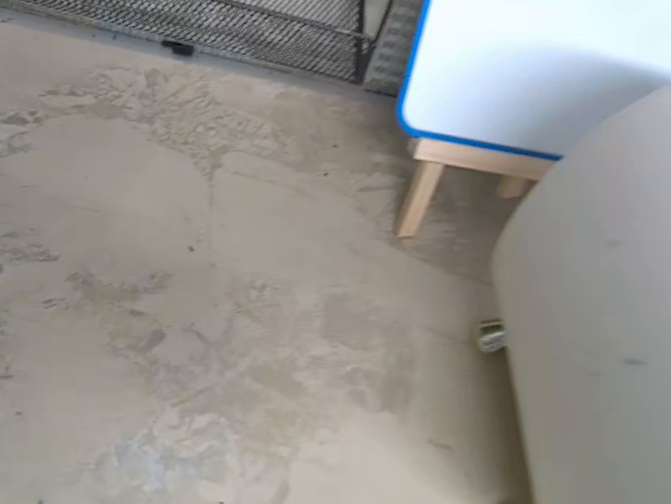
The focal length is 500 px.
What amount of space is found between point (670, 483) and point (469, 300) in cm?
22.3

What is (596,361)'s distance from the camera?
0.223 m

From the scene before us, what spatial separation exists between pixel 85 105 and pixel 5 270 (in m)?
0.166

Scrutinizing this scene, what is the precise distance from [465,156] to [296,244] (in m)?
0.143

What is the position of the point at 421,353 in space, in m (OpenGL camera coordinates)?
(0.061, -0.069, -0.373)

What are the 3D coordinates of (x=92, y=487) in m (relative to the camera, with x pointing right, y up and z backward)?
(-0.139, -0.126, -0.274)

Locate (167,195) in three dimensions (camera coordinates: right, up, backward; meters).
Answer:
(-0.138, 0.043, -0.394)

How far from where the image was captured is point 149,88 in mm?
456

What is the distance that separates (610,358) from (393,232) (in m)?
0.228

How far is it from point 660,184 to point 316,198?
10.25 inches

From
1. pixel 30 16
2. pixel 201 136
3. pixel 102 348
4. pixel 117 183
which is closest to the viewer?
pixel 102 348

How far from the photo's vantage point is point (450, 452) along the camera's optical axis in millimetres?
338

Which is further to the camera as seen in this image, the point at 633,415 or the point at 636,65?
the point at 636,65

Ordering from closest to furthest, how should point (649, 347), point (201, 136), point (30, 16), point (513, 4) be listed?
point (649, 347) < point (513, 4) < point (201, 136) < point (30, 16)

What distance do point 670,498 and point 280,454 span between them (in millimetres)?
199

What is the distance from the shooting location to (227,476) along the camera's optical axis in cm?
29.6

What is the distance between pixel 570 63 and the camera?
37.2cm

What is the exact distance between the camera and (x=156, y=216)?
381 mm

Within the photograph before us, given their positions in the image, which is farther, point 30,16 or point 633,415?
point 30,16

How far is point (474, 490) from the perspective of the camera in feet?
1.079

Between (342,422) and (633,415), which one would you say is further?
(342,422)

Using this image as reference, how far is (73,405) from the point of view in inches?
11.59

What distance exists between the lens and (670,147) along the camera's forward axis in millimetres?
221
